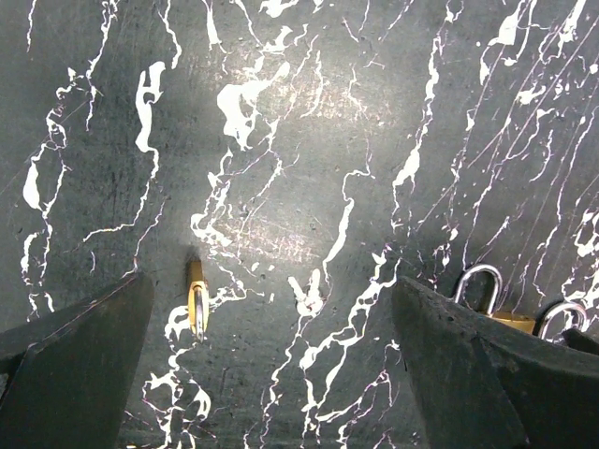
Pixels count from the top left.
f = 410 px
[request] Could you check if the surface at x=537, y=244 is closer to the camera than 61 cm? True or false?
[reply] true
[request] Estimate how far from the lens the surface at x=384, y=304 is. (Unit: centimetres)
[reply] 32.1 cm
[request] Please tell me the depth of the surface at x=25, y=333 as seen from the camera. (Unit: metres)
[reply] 0.083 m
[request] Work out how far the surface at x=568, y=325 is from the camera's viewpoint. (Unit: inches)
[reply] 15.1 in
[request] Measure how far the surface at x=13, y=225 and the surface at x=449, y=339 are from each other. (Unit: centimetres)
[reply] 24.8 cm
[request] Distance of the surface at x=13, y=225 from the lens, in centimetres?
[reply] 23.2 cm
